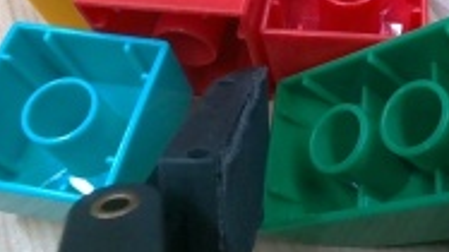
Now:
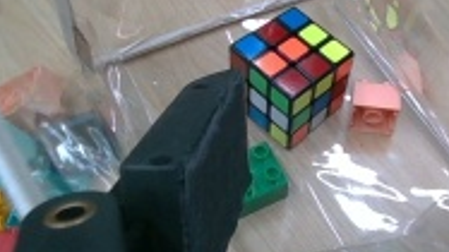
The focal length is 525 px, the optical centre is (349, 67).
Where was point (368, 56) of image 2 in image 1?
out of view
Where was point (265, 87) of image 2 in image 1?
out of view
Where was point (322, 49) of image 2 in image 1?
out of view
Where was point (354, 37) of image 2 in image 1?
out of view
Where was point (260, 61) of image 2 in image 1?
out of view
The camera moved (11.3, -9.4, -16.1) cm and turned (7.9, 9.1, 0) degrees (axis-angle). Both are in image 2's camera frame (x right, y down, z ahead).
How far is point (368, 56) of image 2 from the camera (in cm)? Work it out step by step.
Match in image 1: out of view, so can't triangulate
Depth by eye ≈ 40.2 cm
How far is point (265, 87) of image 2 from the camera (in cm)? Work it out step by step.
Match in image 1: out of view, so can't triangulate
Depth by eye ≈ 31.2 cm
